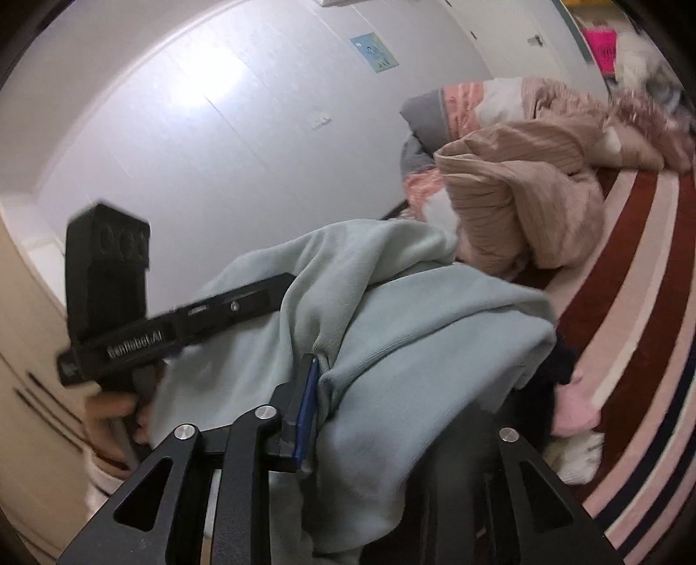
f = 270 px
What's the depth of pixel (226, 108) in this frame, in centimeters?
~145.2 cm
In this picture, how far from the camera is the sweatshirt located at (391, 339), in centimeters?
~10.2 cm
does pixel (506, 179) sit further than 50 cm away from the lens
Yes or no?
no
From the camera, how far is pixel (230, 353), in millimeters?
~134 mm
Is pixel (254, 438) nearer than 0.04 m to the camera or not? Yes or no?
no
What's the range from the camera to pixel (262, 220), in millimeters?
~1827 mm
